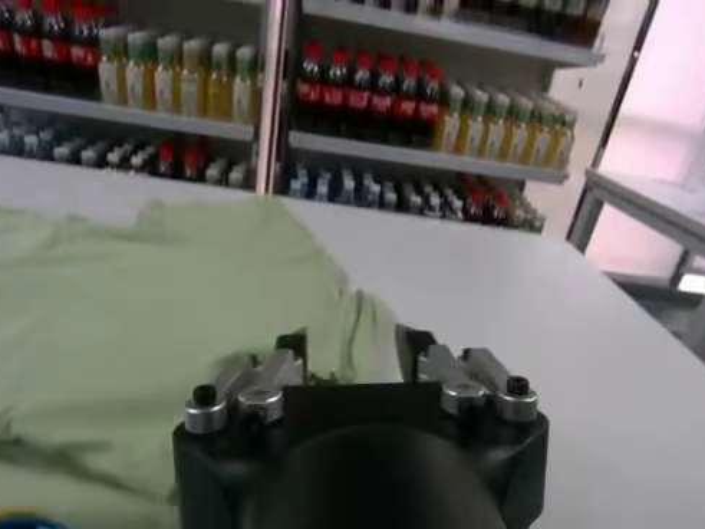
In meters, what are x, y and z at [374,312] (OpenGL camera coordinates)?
(0.018, -0.041, -0.399)

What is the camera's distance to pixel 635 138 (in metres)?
2.089

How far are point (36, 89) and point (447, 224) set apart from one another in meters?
1.265

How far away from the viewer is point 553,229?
1911mm

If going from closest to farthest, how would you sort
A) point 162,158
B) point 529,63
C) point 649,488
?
point 649,488, point 162,158, point 529,63

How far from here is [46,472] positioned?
23.0 centimetres

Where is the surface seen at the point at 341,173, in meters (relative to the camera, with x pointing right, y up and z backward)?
(-0.039, 0.314, -1.626)

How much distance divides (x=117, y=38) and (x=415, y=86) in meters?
0.841

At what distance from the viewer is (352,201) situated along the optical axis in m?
1.485

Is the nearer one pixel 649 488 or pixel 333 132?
pixel 649 488

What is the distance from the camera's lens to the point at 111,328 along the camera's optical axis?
331 millimetres

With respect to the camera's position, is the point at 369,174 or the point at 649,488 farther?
the point at 369,174

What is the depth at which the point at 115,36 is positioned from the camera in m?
1.290

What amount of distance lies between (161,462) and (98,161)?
1412 millimetres

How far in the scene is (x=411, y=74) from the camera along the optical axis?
1.377m

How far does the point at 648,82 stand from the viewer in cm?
198.3

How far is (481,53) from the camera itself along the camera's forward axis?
1643 mm

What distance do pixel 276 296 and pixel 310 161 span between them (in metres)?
1.326

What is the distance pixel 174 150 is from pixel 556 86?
132.0 cm

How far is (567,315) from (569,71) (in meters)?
1.403

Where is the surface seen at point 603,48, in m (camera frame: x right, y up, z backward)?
(0.765, 0.657, -1.406)

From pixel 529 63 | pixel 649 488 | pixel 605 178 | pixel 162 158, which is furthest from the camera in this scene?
pixel 529 63

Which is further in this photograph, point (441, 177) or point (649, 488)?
point (441, 177)
